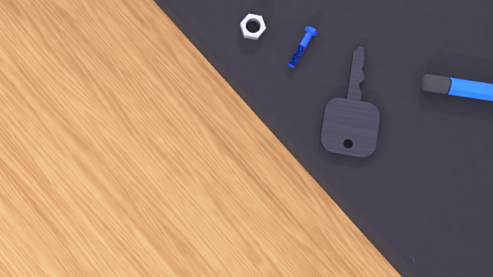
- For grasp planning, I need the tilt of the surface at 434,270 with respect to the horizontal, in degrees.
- 0°
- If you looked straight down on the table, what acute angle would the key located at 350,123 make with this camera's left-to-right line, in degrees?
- 81°
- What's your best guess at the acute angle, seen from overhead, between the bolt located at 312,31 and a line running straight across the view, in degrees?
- 60°
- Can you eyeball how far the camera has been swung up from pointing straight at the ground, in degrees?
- 5°
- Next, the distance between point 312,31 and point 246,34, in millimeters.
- 29 mm
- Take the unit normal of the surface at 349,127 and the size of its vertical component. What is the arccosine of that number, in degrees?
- 0°
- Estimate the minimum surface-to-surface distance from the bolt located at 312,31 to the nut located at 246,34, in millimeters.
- 15 mm
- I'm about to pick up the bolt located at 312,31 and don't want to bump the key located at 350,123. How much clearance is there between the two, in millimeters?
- 18 mm
